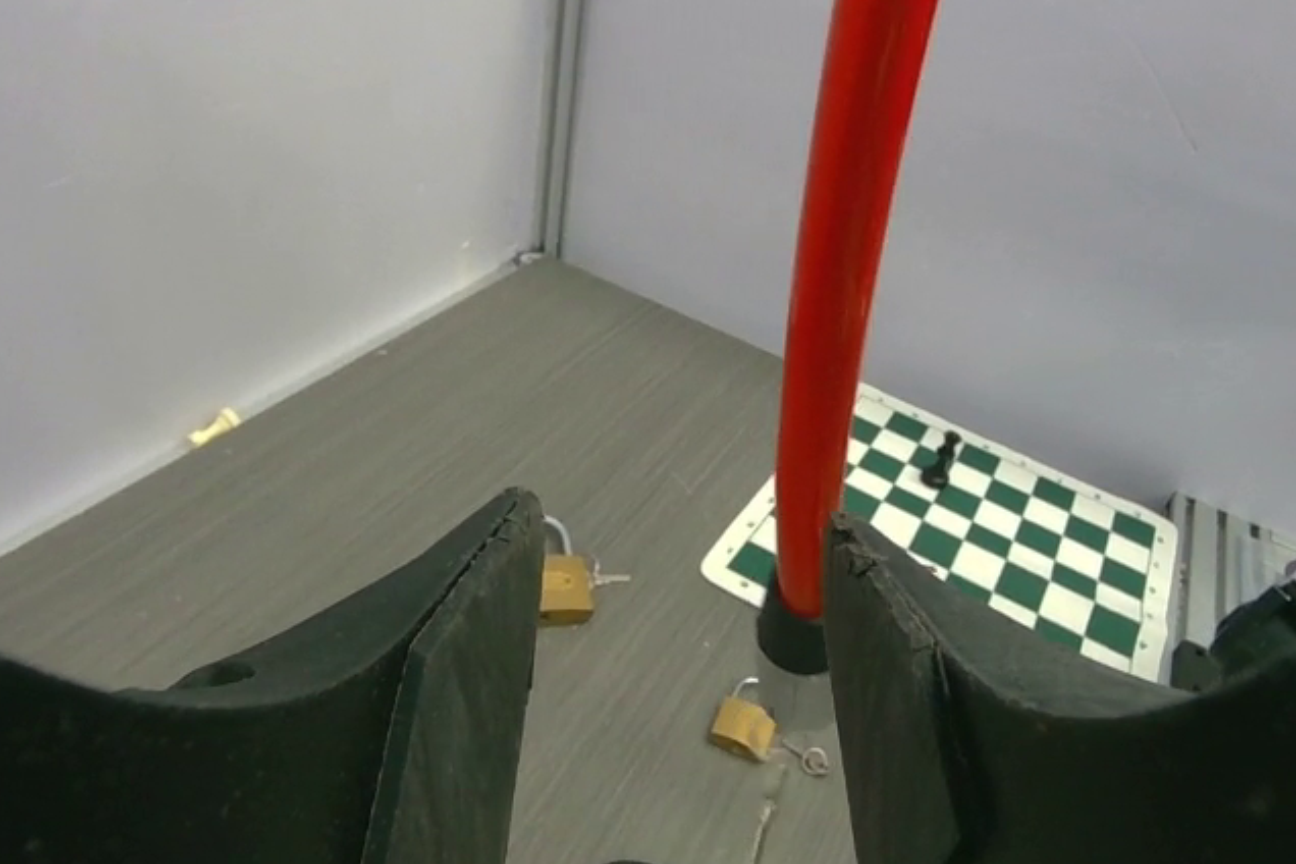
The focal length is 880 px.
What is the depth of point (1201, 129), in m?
0.700
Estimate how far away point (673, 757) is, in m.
0.542
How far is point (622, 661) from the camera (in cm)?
59.1
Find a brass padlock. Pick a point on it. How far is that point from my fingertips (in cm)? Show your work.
Where the fingertips would meet: at (682, 525), depth ≈ 14.9 cm
Brass padlock: at (565, 587), depth ≈ 60.8 cm
Forward = object depth − fingertip depth = 60.8 − 14.9 = 45.9 cm
Right of the fingertips ≈ -9.0 cm
Down from the fingertips ≈ 10.0 cm
Straight-line distance = √(forward² + right² + down²) = √(45.9² + (-9.0)² + 10.0²) = 47.8 cm
